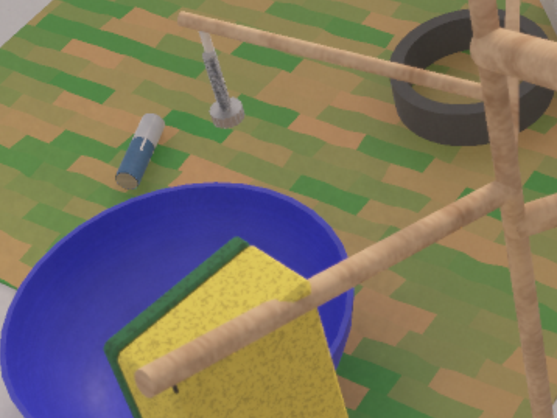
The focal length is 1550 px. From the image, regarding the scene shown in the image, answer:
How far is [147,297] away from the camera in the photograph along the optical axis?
0.811m

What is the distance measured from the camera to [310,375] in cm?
47.6

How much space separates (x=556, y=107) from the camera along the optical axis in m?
0.868

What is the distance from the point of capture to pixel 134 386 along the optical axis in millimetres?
456

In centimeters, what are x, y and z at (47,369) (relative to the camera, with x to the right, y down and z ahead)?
(-11.4, 7.9, 77.0)

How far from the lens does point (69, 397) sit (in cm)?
76.7

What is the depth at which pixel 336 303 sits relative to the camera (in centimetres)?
75.5

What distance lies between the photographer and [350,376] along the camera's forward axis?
762 mm

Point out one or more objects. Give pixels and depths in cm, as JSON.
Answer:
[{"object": "sponge", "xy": [240, 404], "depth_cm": 45.8}, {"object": "bolt", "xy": [224, 106], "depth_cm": 55.4}, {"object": "battery", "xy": [140, 151], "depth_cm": 89.6}]

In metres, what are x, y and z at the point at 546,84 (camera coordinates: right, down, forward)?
(0.075, -0.035, 0.433)

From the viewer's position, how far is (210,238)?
810mm
